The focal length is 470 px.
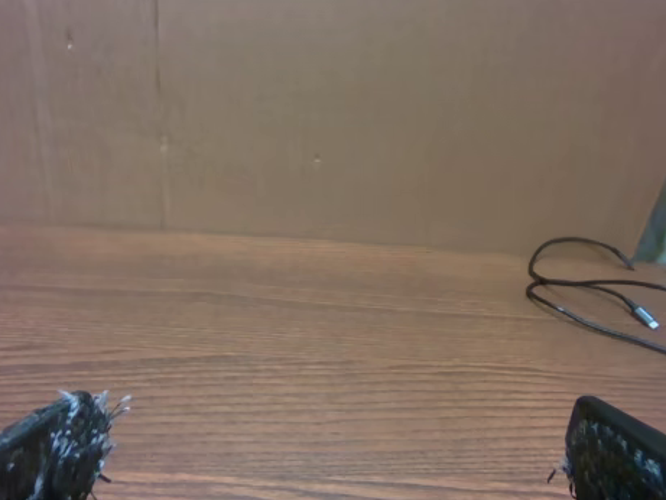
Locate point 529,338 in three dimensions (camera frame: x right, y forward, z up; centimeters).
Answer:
(19.9, 46.9, -9.0)

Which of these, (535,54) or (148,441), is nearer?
(148,441)

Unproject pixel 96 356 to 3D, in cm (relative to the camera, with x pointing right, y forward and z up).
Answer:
(-19.6, 39.1, -8.8)

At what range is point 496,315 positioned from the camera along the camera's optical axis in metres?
0.505

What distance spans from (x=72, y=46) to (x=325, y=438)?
51.3cm

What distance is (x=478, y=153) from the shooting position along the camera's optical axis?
607 millimetres

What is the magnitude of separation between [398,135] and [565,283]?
0.286 m

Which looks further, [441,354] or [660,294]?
[660,294]

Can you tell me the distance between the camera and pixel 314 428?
34.0 centimetres

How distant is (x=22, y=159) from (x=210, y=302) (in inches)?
13.06

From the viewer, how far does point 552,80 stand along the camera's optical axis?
1.875 feet

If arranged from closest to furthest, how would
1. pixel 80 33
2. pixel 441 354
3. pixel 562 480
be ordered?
pixel 562 480
pixel 441 354
pixel 80 33

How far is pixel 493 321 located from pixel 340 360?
18.4 cm

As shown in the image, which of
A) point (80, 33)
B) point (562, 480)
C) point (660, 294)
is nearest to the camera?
point (562, 480)

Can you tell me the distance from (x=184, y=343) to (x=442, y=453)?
0.235 metres

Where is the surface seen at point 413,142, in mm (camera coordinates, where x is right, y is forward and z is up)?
(104, 598, 138)

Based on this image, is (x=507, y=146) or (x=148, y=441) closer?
(x=148, y=441)

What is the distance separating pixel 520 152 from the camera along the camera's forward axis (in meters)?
0.609

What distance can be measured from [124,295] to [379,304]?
0.262m

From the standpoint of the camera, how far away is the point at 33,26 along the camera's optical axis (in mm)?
528

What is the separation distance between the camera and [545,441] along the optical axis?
13.68 inches

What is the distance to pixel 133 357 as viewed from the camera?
393 millimetres

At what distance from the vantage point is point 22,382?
357 mm
